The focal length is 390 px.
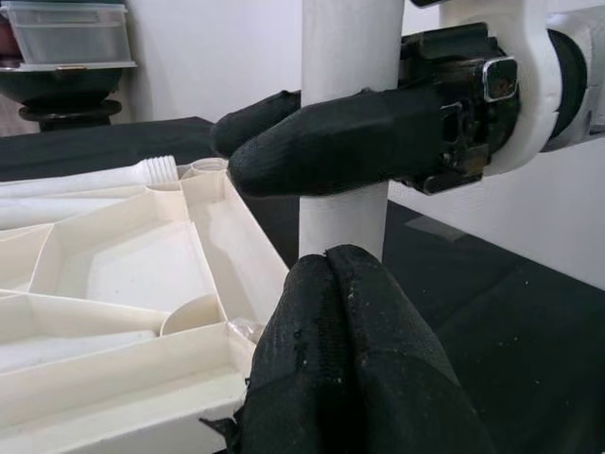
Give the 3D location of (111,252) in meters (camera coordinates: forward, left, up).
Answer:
(0.321, 0.160, -0.018)

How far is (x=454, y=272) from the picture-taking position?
36.8 centimetres

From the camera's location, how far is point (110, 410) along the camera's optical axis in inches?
6.97

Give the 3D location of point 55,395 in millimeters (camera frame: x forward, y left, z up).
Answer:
(177, 113, -74)

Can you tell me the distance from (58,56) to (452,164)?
3.841 ft

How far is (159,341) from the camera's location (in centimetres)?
18.7

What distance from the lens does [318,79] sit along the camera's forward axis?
0.374ft

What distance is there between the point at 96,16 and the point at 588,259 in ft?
3.843

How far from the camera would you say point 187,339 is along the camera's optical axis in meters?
0.192

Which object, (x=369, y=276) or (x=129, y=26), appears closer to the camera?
(x=369, y=276)

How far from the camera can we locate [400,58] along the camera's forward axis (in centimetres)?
12.5

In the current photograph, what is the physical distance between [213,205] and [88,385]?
25.0cm

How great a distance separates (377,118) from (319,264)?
0.147 ft

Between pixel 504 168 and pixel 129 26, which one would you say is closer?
pixel 504 168

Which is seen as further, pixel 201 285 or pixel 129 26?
pixel 129 26

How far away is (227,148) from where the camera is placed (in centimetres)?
14.6

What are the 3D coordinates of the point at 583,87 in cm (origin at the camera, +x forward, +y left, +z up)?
(14.5, -10.2, 5.3)

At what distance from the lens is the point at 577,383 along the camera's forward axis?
256 mm

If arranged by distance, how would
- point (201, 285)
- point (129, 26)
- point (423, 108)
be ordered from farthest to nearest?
1. point (129, 26)
2. point (201, 285)
3. point (423, 108)

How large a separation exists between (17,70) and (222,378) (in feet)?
3.733

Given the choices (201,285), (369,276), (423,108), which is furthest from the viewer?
(201,285)

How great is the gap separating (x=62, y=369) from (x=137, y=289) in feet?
0.335

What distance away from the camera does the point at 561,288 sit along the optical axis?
0.353m
